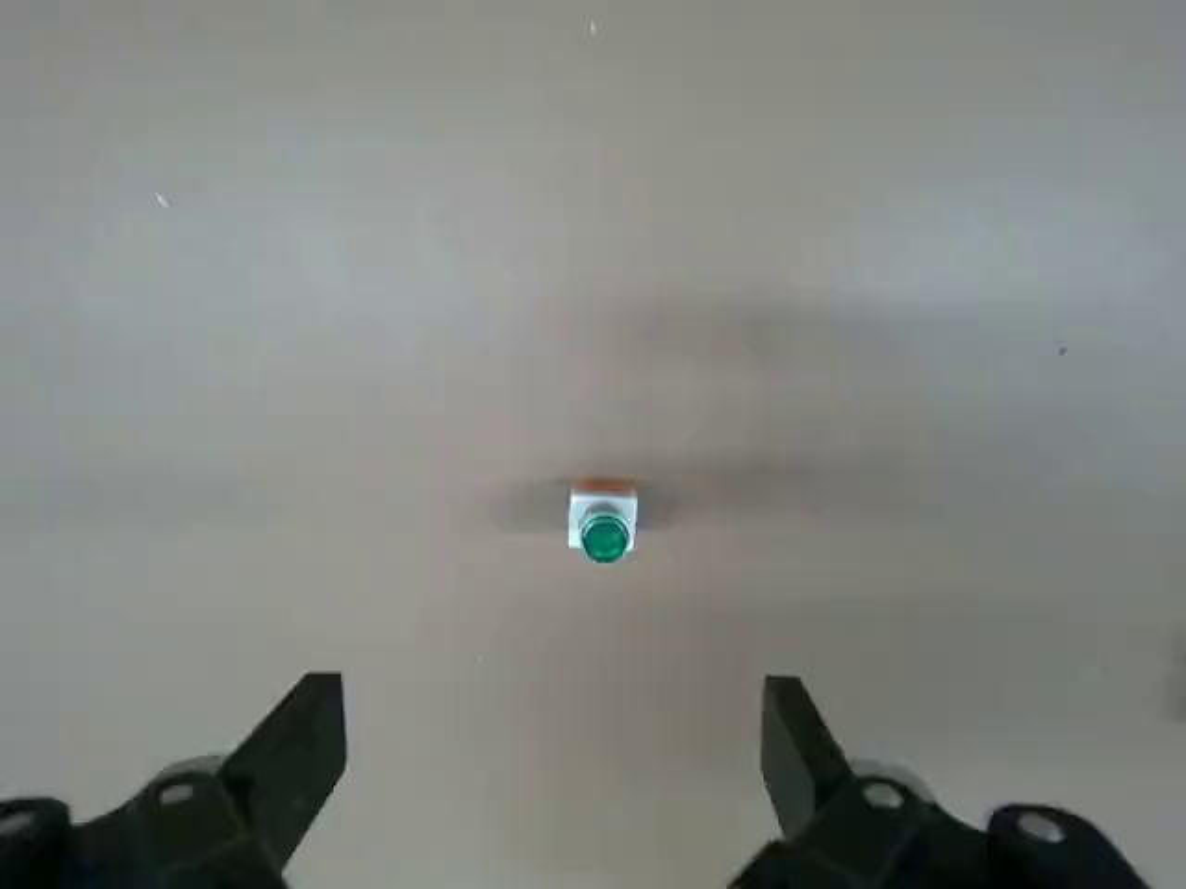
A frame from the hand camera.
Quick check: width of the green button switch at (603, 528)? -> 2.5 centimeters
